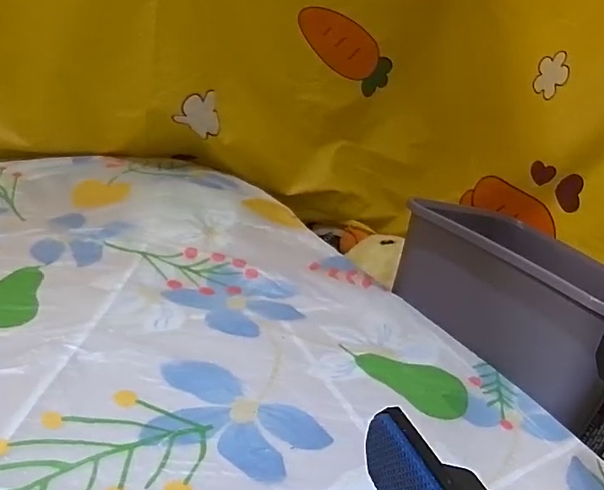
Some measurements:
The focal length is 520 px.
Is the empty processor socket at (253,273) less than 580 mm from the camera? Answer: I don't see the empty processor socket anywhere in the frame.
what's the real distance pixel (328,401) to the cloth at (81,349)
I need it in millimeters. No need to be exact. Answer: 153 mm
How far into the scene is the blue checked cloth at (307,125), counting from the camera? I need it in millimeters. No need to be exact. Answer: There isn't a blue checked cloth in this view.
please estimate depth for pixel (322,247)
I need it in millimeters. No need to be exact. Answer: 505 mm
